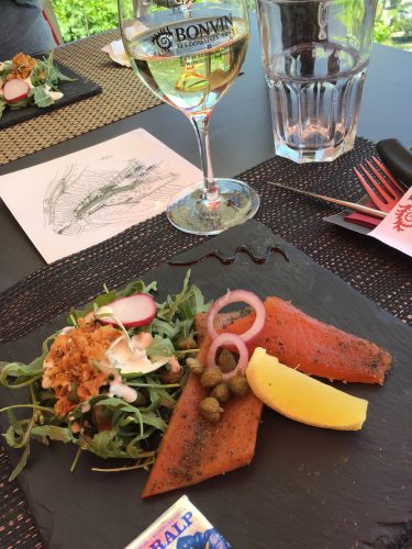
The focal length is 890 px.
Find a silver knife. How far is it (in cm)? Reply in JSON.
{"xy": [336, 202], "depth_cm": 65.1}
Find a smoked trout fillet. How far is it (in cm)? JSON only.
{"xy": [201, 436], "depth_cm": 49.7}
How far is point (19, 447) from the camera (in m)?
0.504
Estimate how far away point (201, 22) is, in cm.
60.9
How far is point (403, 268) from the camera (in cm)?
59.3
